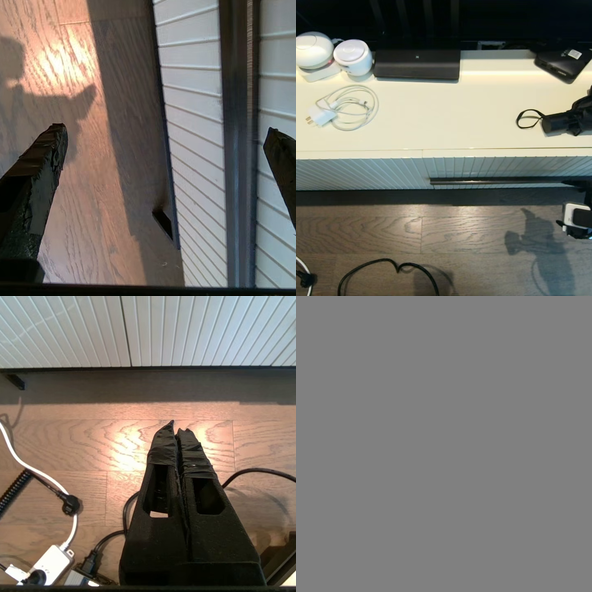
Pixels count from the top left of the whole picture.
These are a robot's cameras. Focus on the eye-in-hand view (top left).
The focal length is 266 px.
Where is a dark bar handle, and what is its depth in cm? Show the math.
Location: (236, 144)
Endpoints: (223, 143), (258, 143)
Size in the image = 258 - 223 = 35 px
Physical size ≈ 2.5 cm
Depth = focal length * physical size / size in the image = 266 * 2.5 / 35 = 19.0 cm
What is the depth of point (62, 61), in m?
0.388
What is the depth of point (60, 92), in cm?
39.9
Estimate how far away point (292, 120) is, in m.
0.145
